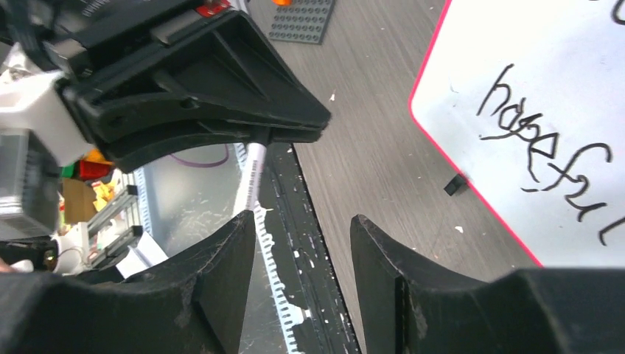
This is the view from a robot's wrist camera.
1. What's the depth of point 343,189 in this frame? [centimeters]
49.7
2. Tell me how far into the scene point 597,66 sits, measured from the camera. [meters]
0.214
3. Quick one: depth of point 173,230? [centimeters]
74.5
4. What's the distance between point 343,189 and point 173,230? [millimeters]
458
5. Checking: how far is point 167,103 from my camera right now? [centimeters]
14.8
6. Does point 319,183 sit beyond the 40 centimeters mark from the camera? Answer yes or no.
yes
